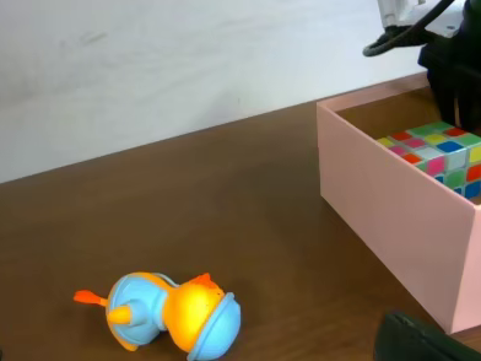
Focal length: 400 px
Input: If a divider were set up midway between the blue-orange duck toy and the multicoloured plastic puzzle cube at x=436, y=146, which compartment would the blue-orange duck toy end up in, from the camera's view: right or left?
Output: left
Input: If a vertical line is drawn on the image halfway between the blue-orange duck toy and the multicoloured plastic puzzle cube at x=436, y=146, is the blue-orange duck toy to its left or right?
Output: left
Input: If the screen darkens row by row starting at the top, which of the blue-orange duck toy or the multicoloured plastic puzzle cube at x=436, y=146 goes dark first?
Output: the multicoloured plastic puzzle cube
